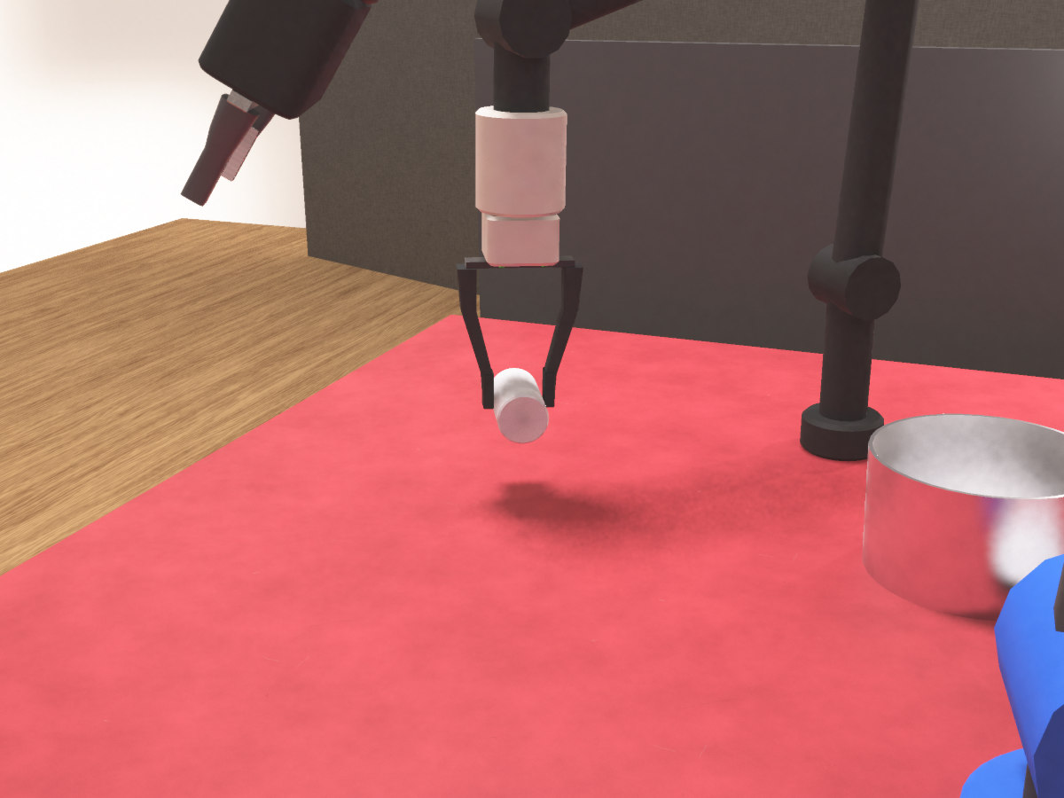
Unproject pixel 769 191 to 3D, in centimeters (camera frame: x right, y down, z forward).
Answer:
(29.4, -25.8, 157.7)

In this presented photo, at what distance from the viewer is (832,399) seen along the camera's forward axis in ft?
3.875

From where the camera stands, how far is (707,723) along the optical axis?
2.573ft

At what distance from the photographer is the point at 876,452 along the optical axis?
3.251ft

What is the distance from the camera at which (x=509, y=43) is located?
0.952 metres

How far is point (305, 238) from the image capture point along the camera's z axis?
631.8cm

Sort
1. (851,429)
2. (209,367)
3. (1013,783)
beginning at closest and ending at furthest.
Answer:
(1013,783)
(851,429)
(209,367)

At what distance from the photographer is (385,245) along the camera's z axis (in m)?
5.577

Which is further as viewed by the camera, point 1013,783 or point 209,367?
point 209,367

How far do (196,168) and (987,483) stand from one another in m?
0.719

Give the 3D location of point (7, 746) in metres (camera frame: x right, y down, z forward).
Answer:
(-0.316, 0.209, 0.767)

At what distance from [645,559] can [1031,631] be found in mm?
404

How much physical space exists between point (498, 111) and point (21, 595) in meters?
0.514

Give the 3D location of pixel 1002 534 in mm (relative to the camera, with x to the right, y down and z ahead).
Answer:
(324, 93, 877)

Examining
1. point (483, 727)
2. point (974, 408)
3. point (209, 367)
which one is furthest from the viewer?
point (209, 367)

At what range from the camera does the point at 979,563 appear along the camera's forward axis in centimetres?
88.8

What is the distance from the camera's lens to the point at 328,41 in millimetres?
540

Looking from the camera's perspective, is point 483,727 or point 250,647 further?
point 250,647

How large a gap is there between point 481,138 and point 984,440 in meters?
0.468

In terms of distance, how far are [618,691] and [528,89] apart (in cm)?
45.8

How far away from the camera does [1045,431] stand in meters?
0.995

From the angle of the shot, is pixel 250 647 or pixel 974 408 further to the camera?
pixel 974 408

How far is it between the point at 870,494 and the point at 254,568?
0.474 metres
